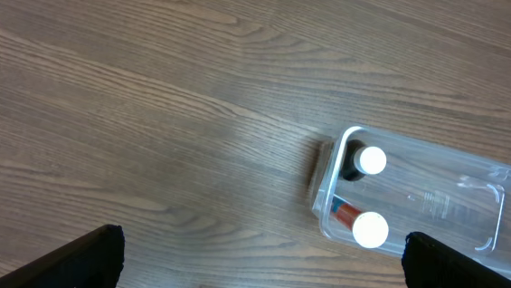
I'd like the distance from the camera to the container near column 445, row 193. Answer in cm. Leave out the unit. 43.9
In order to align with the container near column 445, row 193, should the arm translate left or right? right
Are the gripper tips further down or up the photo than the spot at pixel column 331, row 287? up
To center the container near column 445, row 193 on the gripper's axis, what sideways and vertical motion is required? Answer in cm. 27.3 right, 19.5 down
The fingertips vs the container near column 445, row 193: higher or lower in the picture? lower
